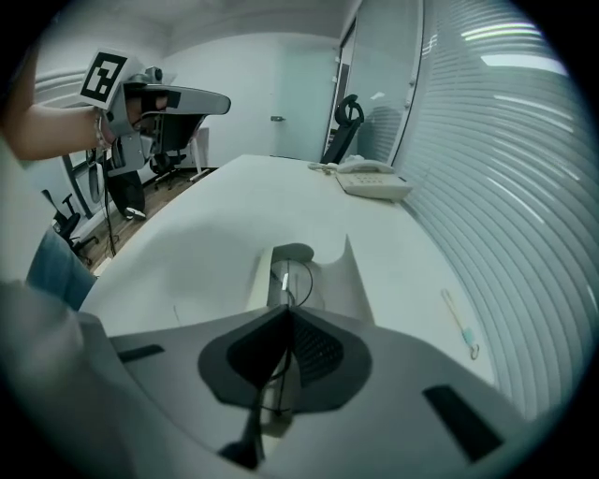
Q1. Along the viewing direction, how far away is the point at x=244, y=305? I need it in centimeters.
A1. Approximately 13.2 centimeters

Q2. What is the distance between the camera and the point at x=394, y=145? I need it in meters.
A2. Approximately 0.441 meters

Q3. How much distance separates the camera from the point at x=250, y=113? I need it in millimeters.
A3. Approximately 1771 millimeters

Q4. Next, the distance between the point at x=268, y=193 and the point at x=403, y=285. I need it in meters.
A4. Approximately 0.314 meters

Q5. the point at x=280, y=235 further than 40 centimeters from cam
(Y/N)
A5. N

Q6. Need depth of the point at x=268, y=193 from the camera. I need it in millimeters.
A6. Approximately 315 millimeters

